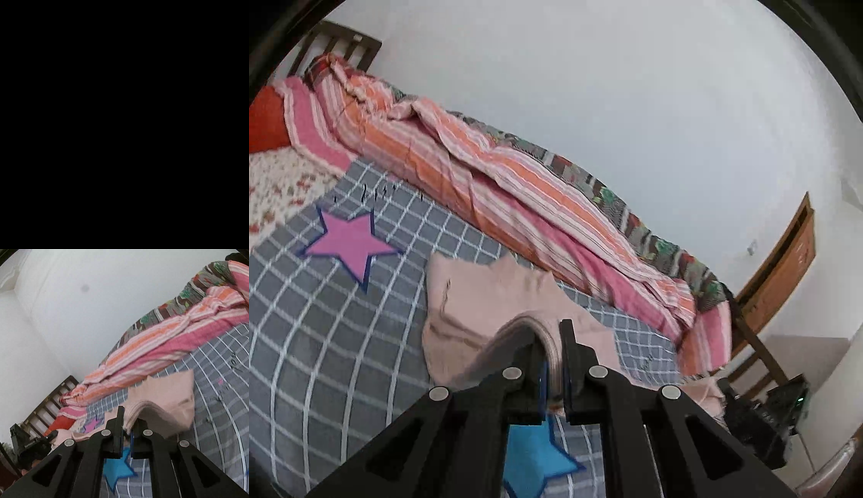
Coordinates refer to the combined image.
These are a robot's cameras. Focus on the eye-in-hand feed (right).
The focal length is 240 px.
How far away from the viewer does the pale pink knit sweater at (479,302) sit?
a: 86 cm b: 36 cm c: 133 cm d: 55 cm

b

Check whether the distance from the camera to the spot at pixel (652,129) is below 40 cm.
a: No b: Yes

a

How far does the camera sit from the spot at pixel (479,185)?
a: 47 cm b: 278 cm c: 86 cm d: 154 cm

a

Tell me the distance between the camera and the spot at pixel (398,104).
a: 22 cm b: 42 cm c: 12 cm

b

